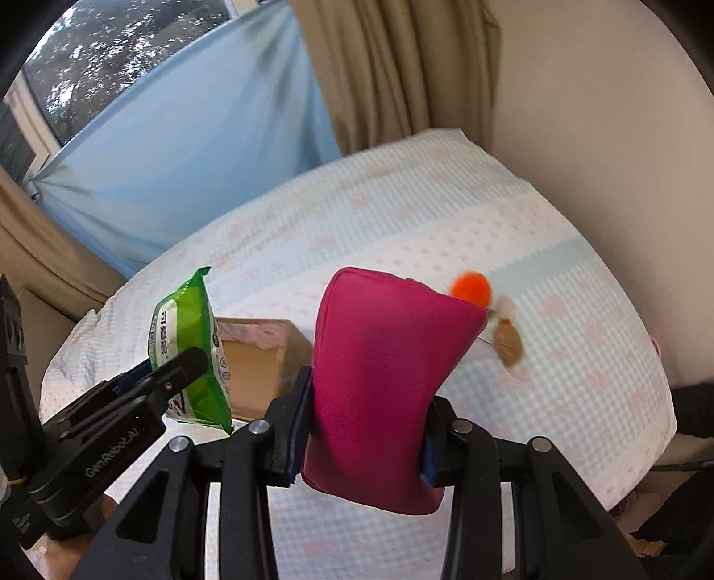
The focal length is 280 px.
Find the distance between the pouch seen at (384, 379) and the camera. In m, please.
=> 0.083m
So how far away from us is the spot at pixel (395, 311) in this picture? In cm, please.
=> 8.4cm
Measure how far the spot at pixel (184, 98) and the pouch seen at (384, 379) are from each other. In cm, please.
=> 99.9cm
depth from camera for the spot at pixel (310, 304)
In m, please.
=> 0.575m
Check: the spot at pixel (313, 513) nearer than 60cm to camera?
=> yes
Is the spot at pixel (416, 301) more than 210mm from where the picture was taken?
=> no
